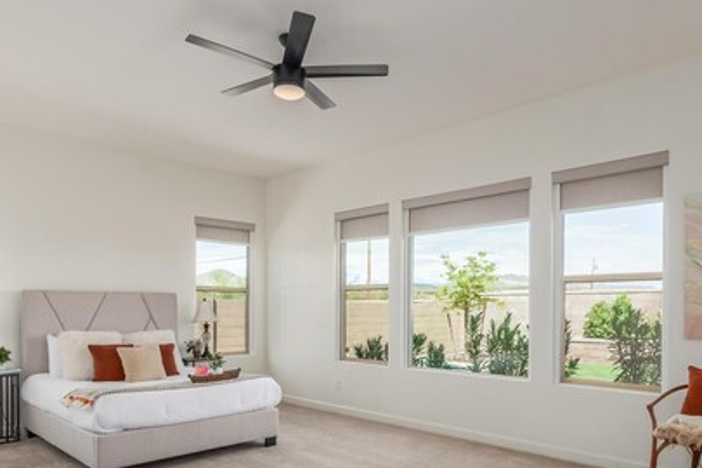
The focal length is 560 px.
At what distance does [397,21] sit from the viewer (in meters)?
3.56

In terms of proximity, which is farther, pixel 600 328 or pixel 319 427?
pixel 319 427

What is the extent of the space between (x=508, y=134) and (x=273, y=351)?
4.07 m

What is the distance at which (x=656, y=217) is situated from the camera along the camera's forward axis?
4.13m

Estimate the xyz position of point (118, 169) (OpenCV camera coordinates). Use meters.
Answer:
(-2.51, -0.68, 6.31)

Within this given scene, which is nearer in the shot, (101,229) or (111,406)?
(111,406)

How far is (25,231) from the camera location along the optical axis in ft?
18.5

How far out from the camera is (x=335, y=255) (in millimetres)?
6560

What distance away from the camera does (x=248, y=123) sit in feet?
17.8

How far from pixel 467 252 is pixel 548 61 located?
6.54ft

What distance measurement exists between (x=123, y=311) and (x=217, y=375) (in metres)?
1.83

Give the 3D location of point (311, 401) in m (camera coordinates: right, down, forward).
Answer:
(-0.47, 2.01, 6.61)

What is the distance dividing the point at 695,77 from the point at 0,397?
20.8 ft

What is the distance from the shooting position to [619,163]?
423 cm

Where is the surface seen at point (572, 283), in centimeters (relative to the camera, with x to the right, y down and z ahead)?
(182, 41, 452)

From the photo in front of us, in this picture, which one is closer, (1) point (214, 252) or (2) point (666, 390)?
(2) point (666, 390)

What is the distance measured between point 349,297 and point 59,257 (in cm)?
303

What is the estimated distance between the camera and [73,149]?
19.7 ft

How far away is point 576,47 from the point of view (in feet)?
12.6

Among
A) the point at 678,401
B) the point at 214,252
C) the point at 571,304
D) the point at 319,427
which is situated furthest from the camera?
the point at 214,252

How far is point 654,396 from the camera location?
3.89 meters

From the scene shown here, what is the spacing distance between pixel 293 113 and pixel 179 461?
3.08 metres

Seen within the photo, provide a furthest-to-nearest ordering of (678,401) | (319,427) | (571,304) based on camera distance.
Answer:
(319,427) → (571,304) → (678,401)
